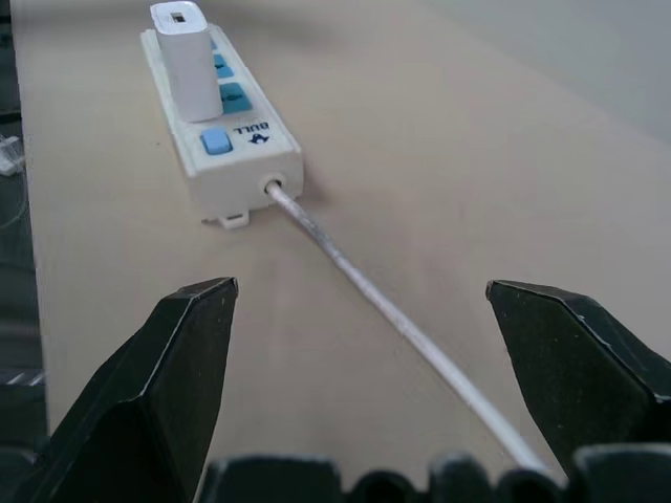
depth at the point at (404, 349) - 7 inches
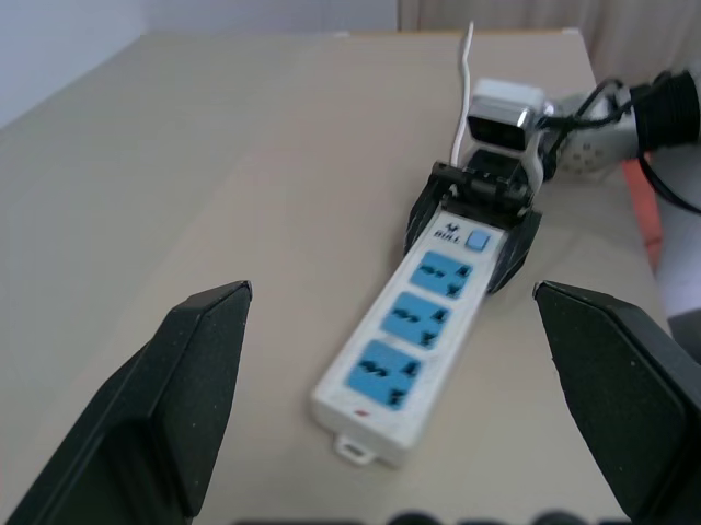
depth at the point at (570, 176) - 16 inches
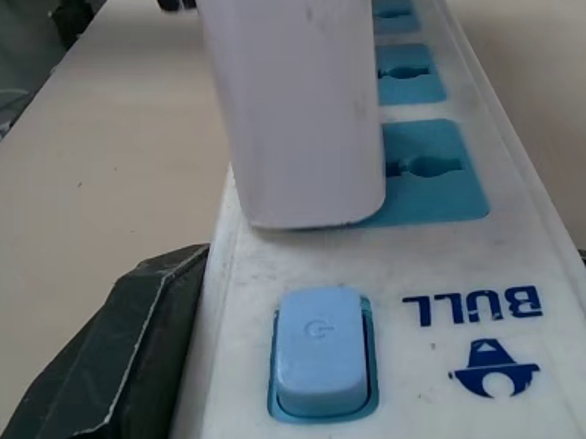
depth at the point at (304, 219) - 3 inches
